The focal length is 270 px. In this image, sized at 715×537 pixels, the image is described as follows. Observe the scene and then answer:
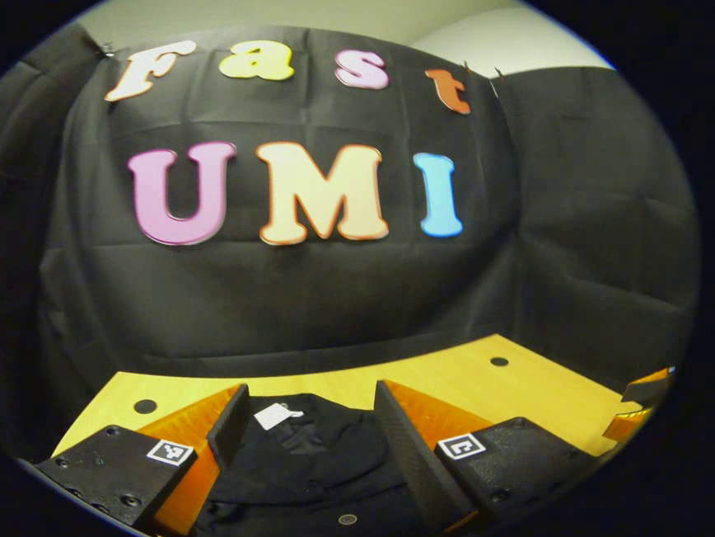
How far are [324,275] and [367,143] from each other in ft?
1.386

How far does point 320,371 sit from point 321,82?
3.213 feet

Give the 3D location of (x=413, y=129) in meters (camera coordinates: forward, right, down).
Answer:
(0.671, 0.187, -0.466)

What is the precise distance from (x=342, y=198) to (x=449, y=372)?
0.546m

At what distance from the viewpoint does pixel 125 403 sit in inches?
11.02

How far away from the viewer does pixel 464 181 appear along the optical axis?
750mm

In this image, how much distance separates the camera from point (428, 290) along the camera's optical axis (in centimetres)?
77.1

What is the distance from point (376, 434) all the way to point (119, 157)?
3.058 ft

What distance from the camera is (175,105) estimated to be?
456mm

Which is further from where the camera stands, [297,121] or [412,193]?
[412,193]

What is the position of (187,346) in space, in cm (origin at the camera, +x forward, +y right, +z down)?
(56.6, -44.8, 24.4)

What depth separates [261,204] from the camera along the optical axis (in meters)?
0.579

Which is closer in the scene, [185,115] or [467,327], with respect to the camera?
[185,115]

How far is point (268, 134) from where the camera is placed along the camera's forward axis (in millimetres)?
559

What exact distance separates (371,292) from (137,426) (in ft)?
2.168

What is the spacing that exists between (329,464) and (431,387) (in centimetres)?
29.3

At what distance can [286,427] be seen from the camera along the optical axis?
33.5 centimetres

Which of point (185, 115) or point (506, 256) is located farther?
point (506, 256)

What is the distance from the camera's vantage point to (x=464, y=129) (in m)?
0.725

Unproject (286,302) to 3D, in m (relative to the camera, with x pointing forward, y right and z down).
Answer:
(0.643, -0.180, 0.099)

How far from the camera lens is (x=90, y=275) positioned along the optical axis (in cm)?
43.6
